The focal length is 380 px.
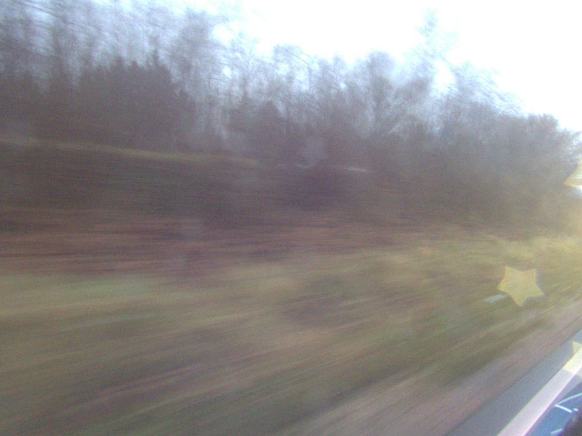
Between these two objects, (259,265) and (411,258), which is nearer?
(259,265)

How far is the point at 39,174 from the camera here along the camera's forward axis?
4908 mm

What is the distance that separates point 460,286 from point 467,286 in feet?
1.15

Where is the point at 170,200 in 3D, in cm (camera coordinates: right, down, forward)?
(-216, -30, 669)

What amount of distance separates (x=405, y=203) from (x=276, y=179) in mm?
7010

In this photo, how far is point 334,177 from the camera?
9.13 metres

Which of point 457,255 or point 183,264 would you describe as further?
point 457,255

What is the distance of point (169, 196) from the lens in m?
6.43

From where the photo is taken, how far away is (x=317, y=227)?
854cm

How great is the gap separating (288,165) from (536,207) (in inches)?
769

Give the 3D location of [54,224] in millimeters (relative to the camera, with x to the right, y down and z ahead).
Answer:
(-3107, 76, 4787)

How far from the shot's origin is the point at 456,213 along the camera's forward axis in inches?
574

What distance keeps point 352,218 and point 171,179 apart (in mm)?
5031

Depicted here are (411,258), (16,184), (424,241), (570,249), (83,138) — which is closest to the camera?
(16,184)

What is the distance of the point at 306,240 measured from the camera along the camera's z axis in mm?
7785

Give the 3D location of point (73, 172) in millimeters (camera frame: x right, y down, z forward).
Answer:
(-2999, -613, 5066)

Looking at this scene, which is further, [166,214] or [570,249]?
[570,249]

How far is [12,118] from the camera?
15.0 feet

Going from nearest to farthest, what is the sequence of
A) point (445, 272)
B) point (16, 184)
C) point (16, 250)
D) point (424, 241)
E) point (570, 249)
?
point (16, 250)
point (16, 184)
point (445, 272)
point (424, 241)
point (570, 249)

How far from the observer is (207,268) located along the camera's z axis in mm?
5541

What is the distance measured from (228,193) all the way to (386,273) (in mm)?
3264

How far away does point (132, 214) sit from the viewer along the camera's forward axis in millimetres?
5796

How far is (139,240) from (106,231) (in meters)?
0.49
